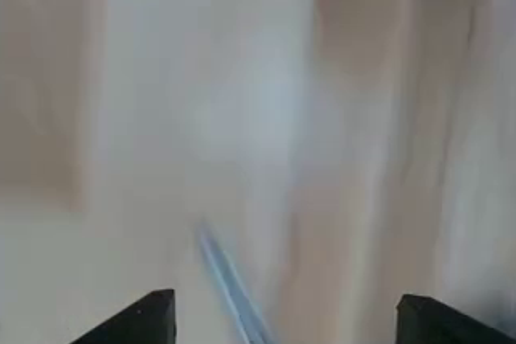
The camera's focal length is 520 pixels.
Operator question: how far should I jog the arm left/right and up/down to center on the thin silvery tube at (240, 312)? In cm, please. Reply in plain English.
Move 1.0 cm to the left and 7.3 cm down.
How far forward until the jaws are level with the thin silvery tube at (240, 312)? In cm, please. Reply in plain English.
Close to 12.2 cm.
